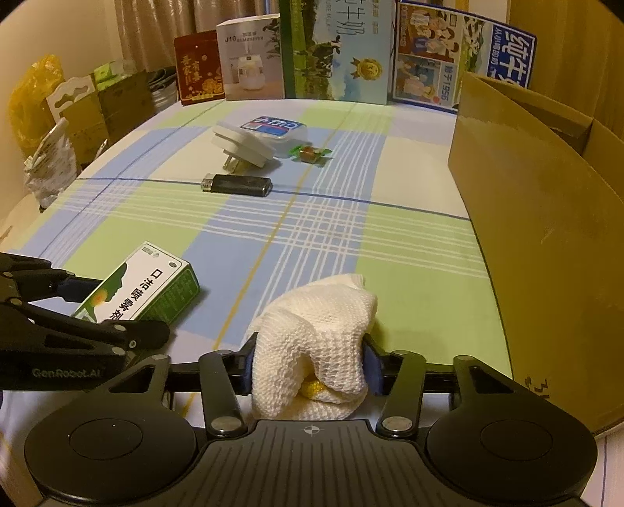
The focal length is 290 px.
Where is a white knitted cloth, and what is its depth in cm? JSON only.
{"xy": [308, 375], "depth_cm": 11.4}
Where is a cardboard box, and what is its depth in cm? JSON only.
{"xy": [155, 284], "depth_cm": 17.5}
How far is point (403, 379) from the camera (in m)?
0.077
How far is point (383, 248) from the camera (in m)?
0.234
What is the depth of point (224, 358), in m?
0.095
